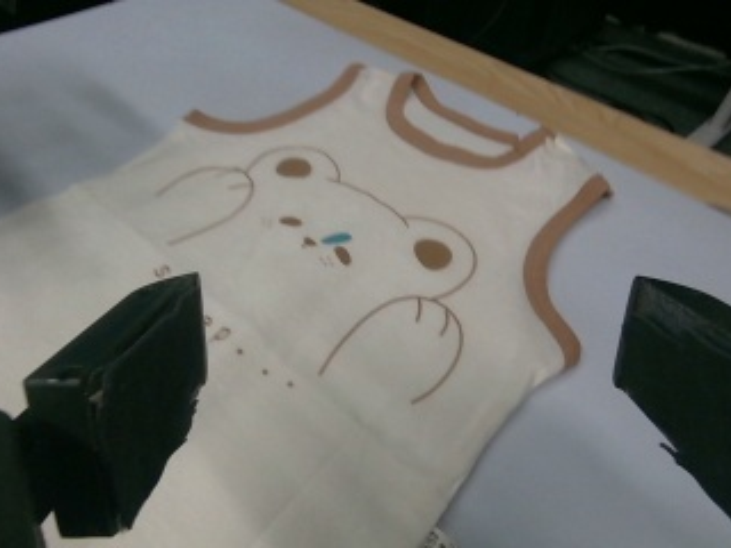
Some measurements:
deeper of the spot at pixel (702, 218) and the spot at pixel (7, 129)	the spot at pixel (7, 129)
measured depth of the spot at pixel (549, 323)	24 cm
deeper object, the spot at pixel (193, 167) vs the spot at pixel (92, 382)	the spot at pixel (193, 167)
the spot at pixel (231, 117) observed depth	36 cm
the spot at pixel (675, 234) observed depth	29 cm
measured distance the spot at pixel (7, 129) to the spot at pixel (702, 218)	46 cm
